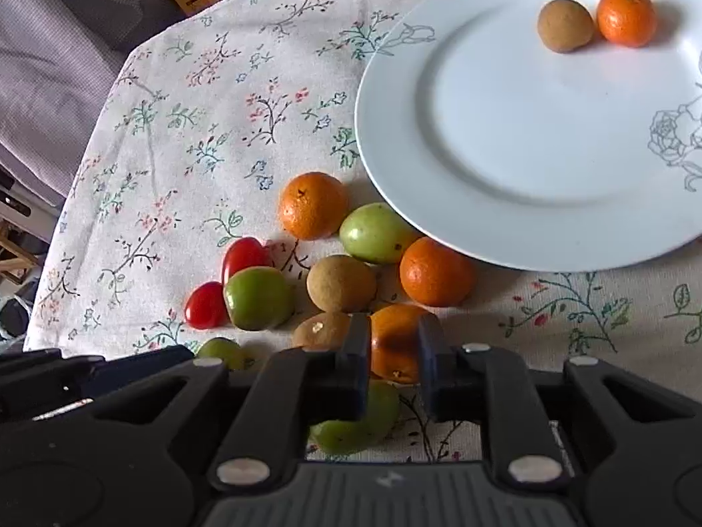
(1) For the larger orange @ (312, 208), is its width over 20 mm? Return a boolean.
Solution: true
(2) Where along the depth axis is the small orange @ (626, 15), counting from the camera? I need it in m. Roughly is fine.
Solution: The small orange @ (626, 15) sits about 0.21 m away.
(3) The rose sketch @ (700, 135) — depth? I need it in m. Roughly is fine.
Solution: Roughly 0.18 m.
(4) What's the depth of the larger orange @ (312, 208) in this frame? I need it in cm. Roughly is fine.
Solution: 23 cm.
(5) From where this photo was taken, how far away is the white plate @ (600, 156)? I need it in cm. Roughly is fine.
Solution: The depth is 20 cm.
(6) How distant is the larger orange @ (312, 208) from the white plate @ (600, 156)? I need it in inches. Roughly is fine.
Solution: About 5 in.
